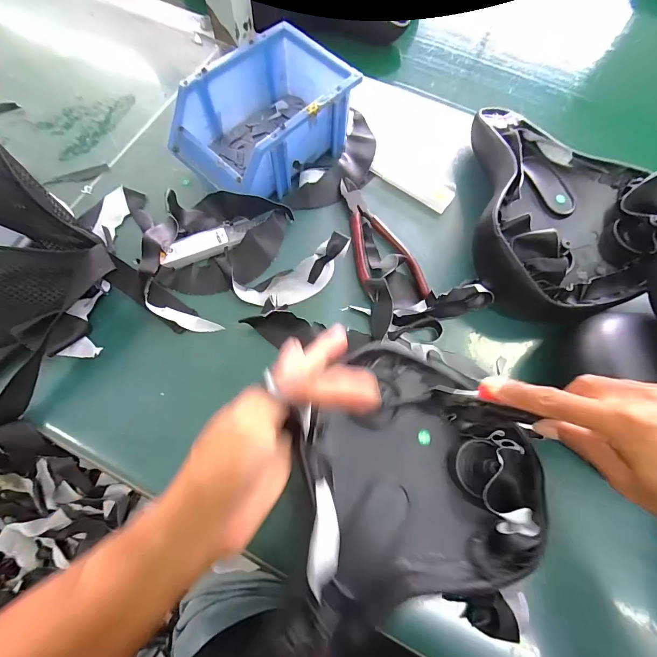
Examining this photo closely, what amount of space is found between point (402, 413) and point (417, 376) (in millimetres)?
36

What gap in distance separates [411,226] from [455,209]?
0.201ft

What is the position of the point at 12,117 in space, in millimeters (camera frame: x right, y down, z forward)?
(-392, -261, 440)

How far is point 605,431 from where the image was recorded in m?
0.198

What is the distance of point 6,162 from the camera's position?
29.1 cm

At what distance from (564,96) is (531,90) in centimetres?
4.3

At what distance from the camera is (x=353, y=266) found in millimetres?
370

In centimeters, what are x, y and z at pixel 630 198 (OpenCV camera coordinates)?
(28.1, -12.1, 33.0)

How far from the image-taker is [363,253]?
1.206 ft

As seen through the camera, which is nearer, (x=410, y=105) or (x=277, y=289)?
(x=277, y=289)

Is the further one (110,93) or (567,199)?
(110,93)

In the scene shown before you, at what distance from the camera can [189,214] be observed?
37.8 centimetres

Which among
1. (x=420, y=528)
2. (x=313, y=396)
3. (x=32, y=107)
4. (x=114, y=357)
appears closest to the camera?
(x=313, y=396)

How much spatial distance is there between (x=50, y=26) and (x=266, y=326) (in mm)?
570

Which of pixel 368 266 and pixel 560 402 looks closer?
pixel 560 402

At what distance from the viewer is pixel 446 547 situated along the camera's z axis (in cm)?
23.7

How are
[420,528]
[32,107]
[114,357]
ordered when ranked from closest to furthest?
[420,528] < [114,357] < [32,107]

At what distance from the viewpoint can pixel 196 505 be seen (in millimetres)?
182

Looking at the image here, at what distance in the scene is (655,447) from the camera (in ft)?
0.595

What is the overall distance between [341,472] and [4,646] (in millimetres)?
198

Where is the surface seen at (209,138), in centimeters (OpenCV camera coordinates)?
(-13.5, -21.7, 40.5)

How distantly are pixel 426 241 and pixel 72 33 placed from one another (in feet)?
1.888

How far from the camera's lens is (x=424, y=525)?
24.5 cm
